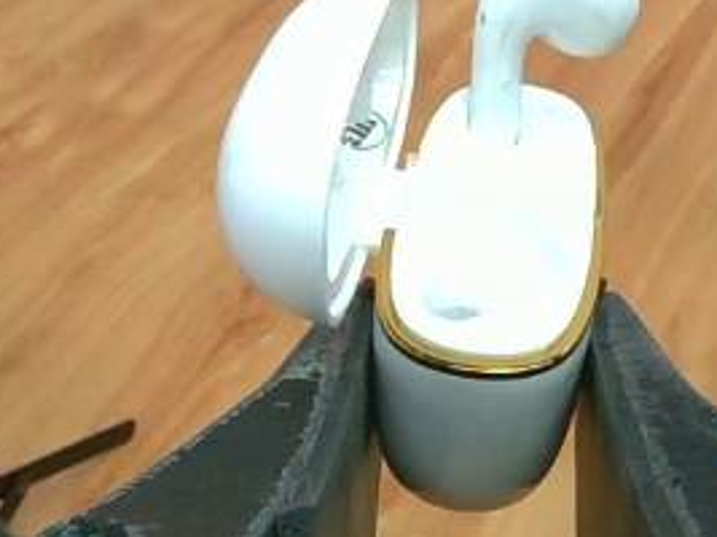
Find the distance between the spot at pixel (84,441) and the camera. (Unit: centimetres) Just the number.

48.0

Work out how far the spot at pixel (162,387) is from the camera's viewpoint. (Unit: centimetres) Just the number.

52.1

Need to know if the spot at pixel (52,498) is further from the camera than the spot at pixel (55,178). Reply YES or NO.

NO.

